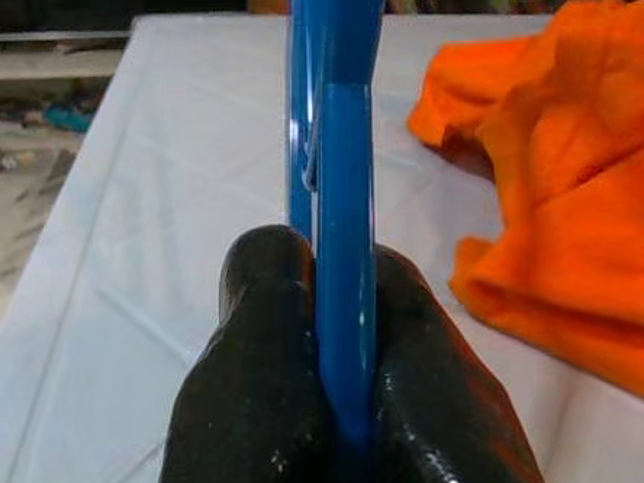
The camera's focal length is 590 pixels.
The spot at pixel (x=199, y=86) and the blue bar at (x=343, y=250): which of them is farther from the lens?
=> The spot at pixel (x=199, y=86).
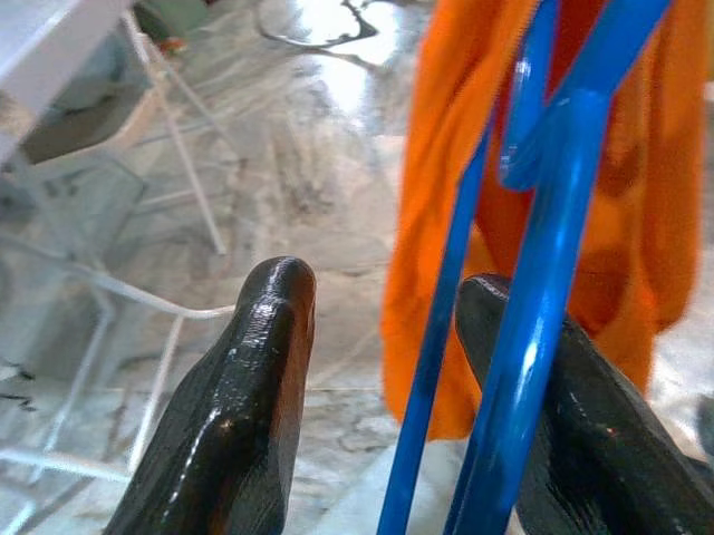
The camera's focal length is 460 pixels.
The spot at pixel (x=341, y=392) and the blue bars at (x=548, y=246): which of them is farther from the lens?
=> The spot at pixel (x=341, y=392).
